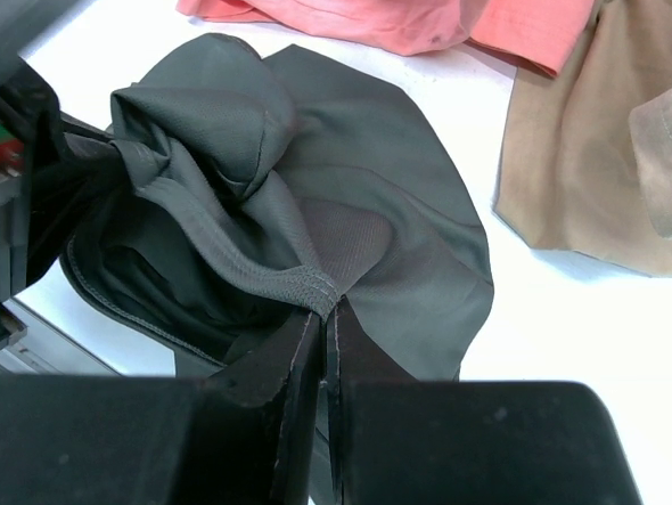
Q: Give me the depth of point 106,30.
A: About 35.7 centimeters
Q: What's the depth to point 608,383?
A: About 27.3 centimeters
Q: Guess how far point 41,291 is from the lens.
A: About 31.4 centimeters
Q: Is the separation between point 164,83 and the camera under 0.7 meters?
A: Yes
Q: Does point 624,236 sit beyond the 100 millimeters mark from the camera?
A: Yes
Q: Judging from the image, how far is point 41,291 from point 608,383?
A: About 38.4 centimeters
